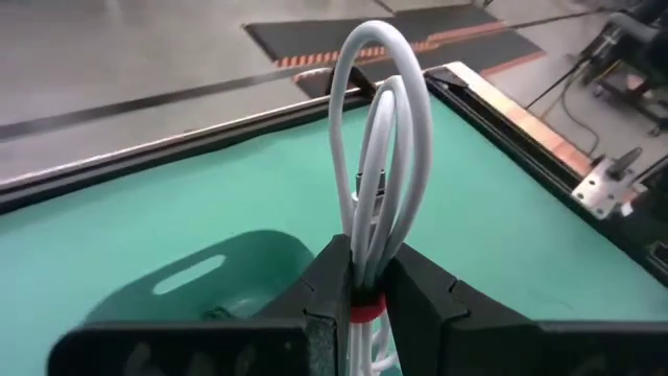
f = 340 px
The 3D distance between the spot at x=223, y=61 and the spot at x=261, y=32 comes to 42.9 cm.
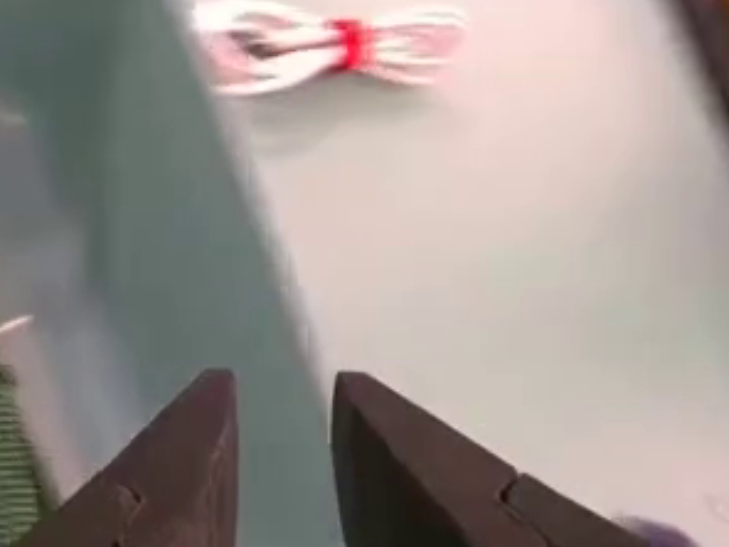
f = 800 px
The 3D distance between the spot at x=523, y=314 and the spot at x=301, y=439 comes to 18.1 cm.
